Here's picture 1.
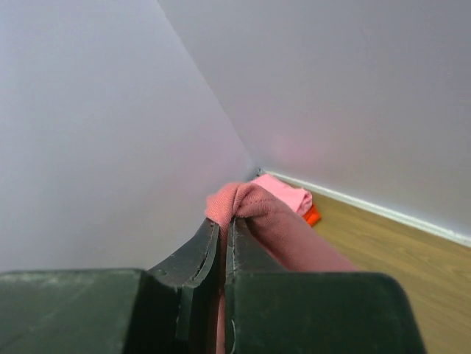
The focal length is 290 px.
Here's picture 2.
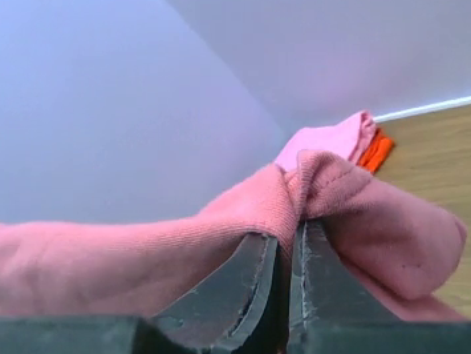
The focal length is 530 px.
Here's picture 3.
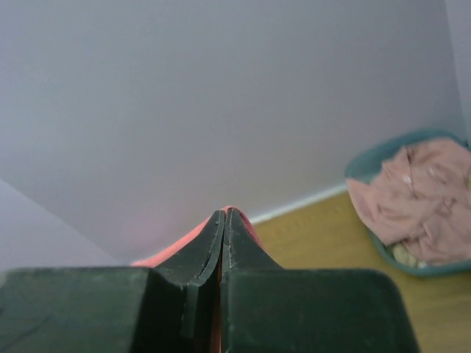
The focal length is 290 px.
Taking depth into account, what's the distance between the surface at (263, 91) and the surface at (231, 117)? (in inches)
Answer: 3.9in
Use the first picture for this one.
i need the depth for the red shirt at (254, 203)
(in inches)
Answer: 5.5in
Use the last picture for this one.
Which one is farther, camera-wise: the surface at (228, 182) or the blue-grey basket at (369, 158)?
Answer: the surface at (228, 182)
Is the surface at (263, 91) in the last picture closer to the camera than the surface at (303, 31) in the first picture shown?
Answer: nope
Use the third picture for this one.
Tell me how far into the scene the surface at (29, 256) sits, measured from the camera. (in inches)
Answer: 34.2in
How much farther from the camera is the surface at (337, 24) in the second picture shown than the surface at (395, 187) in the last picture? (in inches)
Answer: 11.4in
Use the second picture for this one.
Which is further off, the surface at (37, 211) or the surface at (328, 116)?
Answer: the surface at (328, 116)
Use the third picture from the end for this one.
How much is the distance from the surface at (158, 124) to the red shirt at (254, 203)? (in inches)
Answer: 28.6in
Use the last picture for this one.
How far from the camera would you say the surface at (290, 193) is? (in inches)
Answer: 33.5in
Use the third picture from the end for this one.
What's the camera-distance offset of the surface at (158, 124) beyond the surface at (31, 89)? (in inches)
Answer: 7.8in
